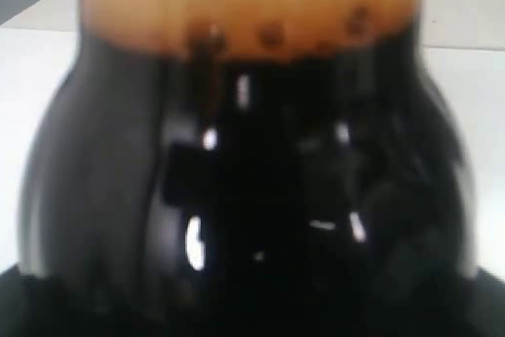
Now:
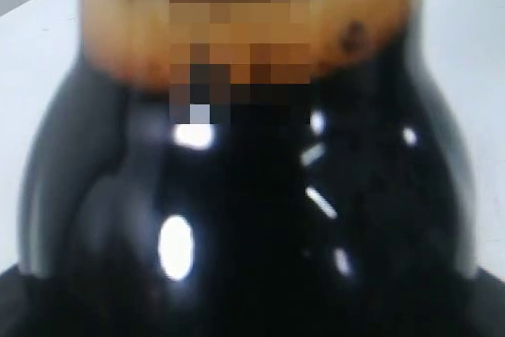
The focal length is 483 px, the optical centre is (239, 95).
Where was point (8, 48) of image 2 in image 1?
out of view
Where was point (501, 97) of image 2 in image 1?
out of view
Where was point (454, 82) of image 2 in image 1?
out of view
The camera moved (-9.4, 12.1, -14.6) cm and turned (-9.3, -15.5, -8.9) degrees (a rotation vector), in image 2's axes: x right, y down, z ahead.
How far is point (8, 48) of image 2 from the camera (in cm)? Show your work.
In image 1: out of view, so can't triangulate
Depth ≈ 44.1 cm
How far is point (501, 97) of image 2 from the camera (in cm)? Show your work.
In image 1: out of view, so can't triangulate
Depth ≈ 33.1 cm
